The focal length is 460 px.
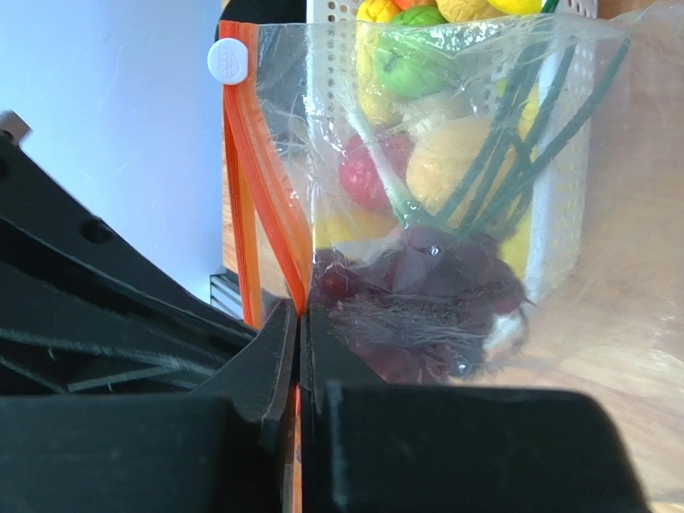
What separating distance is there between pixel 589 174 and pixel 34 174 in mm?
304

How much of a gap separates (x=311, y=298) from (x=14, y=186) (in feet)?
0.310

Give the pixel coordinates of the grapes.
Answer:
(427, 305)

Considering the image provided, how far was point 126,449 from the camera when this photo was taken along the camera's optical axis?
0.030 metres

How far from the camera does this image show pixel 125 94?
772mm

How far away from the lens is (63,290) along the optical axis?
13.3cm

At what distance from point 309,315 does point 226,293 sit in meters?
0.792

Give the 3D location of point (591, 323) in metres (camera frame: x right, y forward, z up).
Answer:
(0.166, 0.323, -0.045)

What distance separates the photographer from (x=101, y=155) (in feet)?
2.554

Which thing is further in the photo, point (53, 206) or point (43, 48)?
point (43, 48)

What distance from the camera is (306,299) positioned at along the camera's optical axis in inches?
5.40

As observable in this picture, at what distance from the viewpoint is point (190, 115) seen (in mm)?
843

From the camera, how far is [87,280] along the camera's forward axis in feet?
0.444

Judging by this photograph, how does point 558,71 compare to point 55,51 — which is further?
point 55,51

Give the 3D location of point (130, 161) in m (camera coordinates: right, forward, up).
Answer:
(-0.388, 0.808, 0.175)

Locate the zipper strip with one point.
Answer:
(261, 203)

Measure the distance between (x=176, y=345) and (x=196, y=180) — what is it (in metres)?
0.803

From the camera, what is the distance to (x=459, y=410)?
34 millimetres

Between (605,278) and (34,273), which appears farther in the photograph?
(605,278)
